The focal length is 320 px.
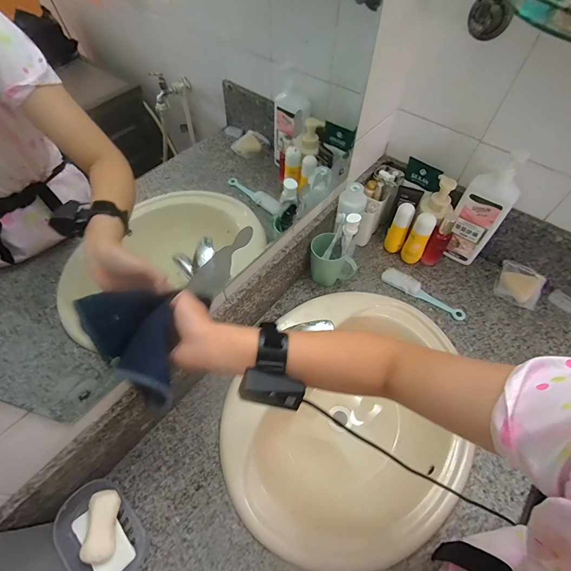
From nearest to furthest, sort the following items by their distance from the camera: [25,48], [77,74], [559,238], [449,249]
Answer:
[25,48] < [559,238] < [449,249] < [77,74]

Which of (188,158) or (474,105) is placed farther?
(188,158)

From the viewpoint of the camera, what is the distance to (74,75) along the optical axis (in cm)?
123.8

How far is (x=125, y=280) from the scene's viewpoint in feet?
1.496

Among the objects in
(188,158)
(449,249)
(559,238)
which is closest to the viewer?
(559,238)

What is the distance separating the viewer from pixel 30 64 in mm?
510

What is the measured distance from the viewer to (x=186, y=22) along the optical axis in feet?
3.211

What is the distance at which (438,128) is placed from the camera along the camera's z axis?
0.722 meters

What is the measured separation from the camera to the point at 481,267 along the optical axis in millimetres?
829

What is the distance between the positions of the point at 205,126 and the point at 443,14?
875 millimetres

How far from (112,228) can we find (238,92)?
740 mm

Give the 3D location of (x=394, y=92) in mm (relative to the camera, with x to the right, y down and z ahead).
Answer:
(243, -432, 726)

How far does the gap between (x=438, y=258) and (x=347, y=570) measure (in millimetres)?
672

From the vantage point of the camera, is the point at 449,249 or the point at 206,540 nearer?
the point at 206,540

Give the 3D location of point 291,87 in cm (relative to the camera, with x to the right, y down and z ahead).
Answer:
(1.5, -51.1, 83.6)

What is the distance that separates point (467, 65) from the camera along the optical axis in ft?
2.038

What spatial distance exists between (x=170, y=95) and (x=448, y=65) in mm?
945

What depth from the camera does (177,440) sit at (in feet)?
1.991

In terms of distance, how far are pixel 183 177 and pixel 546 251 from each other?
0.980 m

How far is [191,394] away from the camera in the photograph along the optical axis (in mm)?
658

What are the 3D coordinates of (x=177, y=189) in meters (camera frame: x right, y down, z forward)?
(-0.322, -0.285, 0.965)

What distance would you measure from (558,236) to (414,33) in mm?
521

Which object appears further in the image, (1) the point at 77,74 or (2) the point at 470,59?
(1) the point at 77,74
